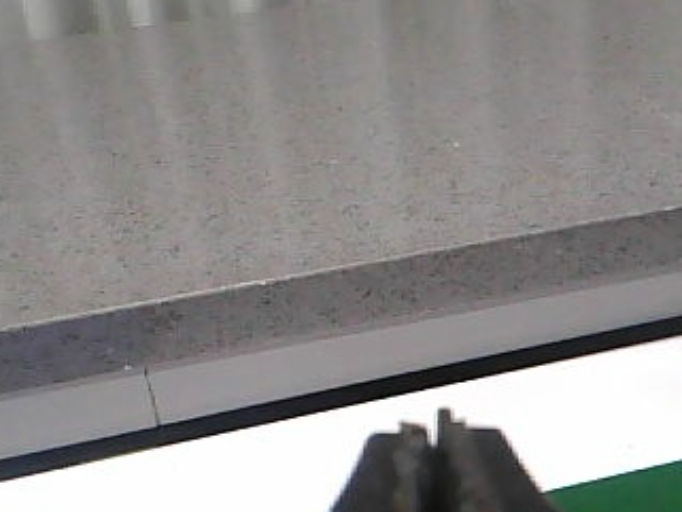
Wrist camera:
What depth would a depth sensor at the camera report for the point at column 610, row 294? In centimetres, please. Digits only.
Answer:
62
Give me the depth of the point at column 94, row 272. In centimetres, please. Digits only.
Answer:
61
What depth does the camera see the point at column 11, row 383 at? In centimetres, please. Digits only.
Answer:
58
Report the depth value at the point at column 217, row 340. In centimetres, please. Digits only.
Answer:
59
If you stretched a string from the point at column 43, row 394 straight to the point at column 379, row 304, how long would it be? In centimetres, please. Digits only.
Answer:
19
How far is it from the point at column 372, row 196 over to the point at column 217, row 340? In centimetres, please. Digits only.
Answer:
14
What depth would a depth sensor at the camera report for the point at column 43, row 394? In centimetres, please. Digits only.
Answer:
59
